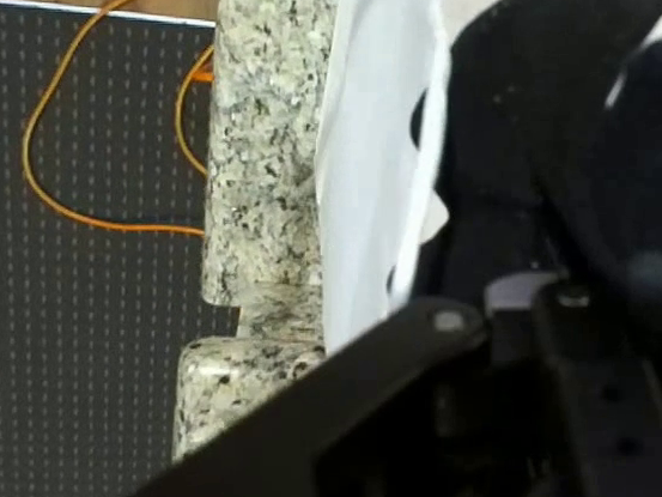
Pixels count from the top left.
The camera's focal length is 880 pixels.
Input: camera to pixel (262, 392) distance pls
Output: ~505 mm
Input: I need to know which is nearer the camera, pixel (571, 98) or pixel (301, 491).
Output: pixel (301, 491)
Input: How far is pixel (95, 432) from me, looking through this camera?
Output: ~1650 mm
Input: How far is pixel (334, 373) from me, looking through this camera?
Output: ~112 mm
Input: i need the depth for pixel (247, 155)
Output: ~565 mm
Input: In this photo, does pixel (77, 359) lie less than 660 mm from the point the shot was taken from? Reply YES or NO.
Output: NO
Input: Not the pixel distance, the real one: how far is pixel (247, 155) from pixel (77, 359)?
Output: ~1116 mm
